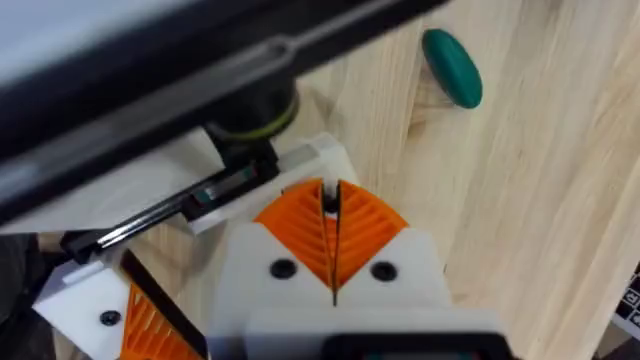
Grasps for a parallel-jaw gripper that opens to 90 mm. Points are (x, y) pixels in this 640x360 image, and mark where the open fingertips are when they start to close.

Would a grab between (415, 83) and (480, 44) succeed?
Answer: Yes

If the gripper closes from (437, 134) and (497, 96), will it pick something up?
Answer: No

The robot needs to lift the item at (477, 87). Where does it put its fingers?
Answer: [[426, 84], [472, 51]]

